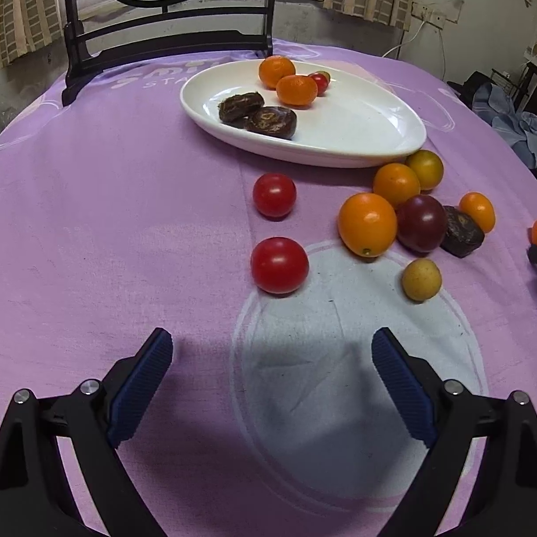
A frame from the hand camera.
- Would the lens need a longer focus distance for the wrinkled brown fruit at column 274, row 121 than for the red tomato at column 279, row 260?
- yes
- Using the usual image convention with the origin at the top-left corner, which has a greater row index: the red tomato at column 279, row 260 or the wrinkled brown fruit at column 274, row 121?
- the red tomato
- After exchanging the positions of the red tomato at column 279, row 260 and the wrinkled brown fruit at column 274, row 121, would the camera see the wrinkled brown fruit at column 274, row 121 as the more distant of the two?
- no
